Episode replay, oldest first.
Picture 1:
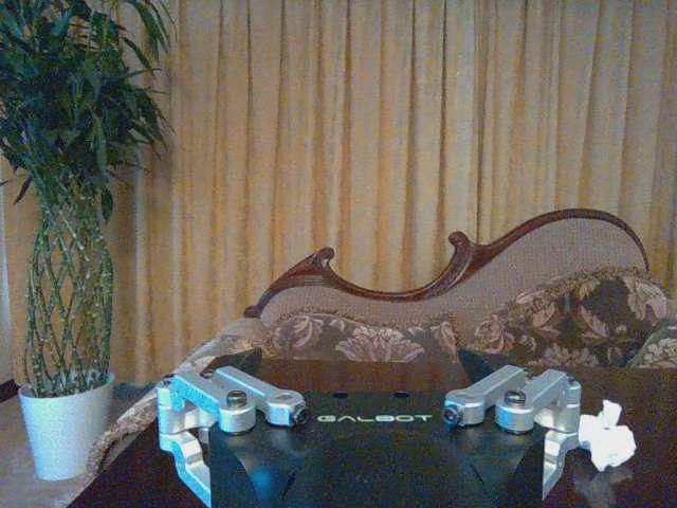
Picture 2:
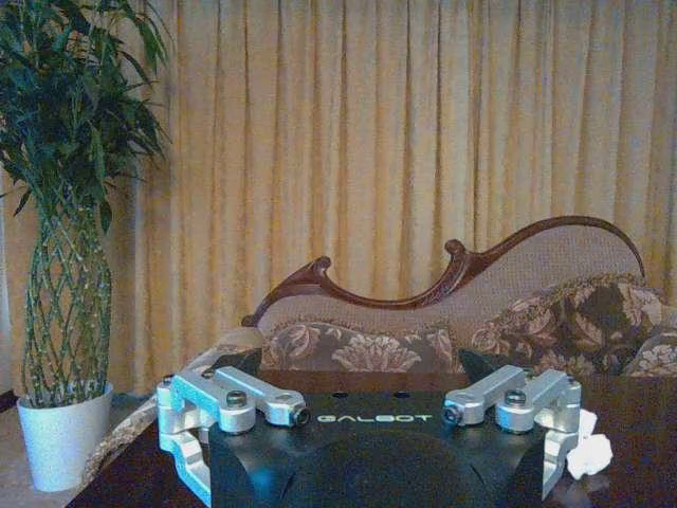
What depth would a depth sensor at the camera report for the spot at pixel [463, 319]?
1.70 m

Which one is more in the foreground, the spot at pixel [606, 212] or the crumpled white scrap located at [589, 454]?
the crumpled white scrap located at [589, 454]

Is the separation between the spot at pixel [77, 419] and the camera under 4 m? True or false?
true

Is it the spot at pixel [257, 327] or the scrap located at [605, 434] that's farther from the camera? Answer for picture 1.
the spot at pixel [257, 327]

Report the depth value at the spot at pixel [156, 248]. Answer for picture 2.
2.30 m

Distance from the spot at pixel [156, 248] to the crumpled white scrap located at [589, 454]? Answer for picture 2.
2.31 m

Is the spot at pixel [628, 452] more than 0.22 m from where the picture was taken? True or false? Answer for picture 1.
true

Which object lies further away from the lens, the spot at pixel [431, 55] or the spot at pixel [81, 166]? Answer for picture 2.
the spot at pixel [431, 55]

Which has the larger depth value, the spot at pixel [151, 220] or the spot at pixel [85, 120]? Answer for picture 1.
the spot at pixel [151, 220]

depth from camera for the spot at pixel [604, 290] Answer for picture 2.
1.48 m

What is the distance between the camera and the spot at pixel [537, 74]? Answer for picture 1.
2.22 m

